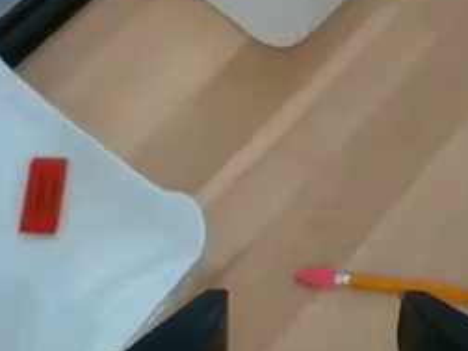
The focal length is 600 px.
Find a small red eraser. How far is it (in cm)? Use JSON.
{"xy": [49, 168], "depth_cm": 36.1}
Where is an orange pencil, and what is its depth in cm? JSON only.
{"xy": [320, 275], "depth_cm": 34.9}
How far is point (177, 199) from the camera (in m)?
0.30
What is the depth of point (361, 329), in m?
0.35
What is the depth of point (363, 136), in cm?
37.9
